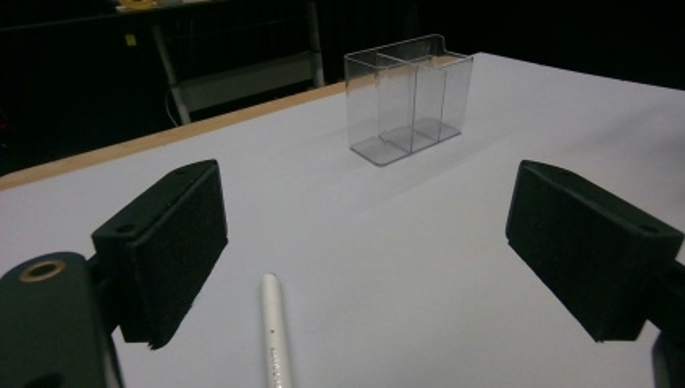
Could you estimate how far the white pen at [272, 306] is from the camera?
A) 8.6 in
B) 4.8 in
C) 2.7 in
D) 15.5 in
A
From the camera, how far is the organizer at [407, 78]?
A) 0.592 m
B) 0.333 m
B
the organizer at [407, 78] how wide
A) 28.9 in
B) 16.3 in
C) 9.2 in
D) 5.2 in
D
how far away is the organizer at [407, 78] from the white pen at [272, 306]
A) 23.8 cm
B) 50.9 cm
A
